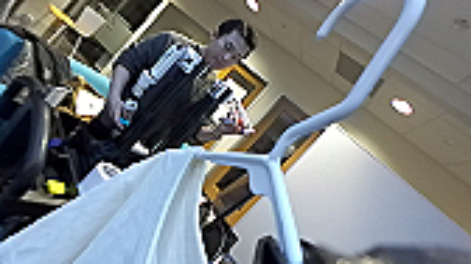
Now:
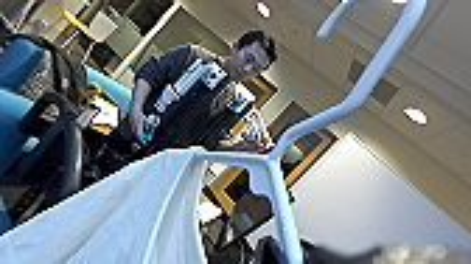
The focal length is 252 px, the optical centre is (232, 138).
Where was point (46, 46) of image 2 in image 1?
[28, 37]
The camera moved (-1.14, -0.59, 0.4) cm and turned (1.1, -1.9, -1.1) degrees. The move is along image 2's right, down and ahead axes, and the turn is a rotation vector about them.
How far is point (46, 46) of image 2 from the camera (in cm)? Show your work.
Match in image 1: (28, 37)
Lens distortion: small
Corrected for the turn = (28, 37) rotated by (-1.1, 1.9, 1.1) degrees = (45, 41)
Parallax in y = 41 − 46 = -5 px, too small to triangulate
Estimated depth ≈ 153.3 cm
